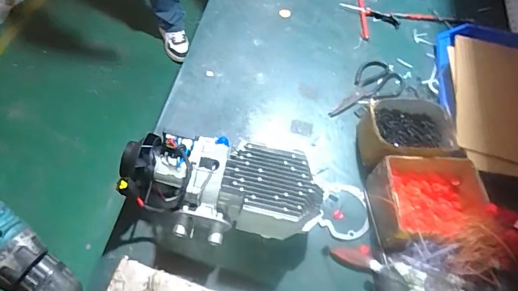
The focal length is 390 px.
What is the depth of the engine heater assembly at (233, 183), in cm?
65.8
